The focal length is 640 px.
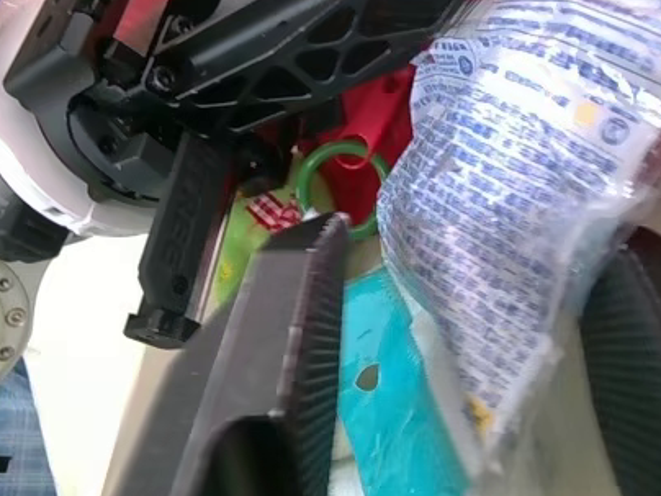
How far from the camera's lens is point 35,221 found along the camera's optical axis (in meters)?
0.171

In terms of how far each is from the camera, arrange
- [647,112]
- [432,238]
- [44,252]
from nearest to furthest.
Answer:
[647,112], [432,238], [44,252]

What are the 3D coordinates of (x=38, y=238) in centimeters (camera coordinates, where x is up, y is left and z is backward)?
(0.3, 7.6, -17.3)

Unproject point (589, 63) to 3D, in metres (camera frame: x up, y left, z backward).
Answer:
(0.023, -0.032, -0.074)

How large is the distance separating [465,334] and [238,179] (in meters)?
0.078

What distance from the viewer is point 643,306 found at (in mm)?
64

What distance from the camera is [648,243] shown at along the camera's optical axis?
67 mm

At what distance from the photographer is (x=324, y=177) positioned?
0.167 metres

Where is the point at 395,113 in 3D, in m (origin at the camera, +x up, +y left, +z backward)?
(0.032, -0.015, -0.149)

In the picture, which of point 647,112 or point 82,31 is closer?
point 647,112

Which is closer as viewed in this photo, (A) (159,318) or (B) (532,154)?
(B) (532,154)

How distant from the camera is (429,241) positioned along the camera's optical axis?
93 mm

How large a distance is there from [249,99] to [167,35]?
20mm

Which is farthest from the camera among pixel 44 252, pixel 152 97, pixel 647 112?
pixel 44 252

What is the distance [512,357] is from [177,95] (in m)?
0.079

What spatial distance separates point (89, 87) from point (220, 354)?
7.8 cm

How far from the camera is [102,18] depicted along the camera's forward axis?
12.0 cm

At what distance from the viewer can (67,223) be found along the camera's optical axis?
14.8 cm

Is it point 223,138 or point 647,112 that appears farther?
point 223,138

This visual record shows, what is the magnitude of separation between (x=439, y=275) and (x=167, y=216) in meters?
0.060

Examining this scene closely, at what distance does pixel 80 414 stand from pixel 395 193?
1.013ft

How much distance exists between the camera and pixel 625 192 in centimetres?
6.8

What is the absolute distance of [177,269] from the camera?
128 mm
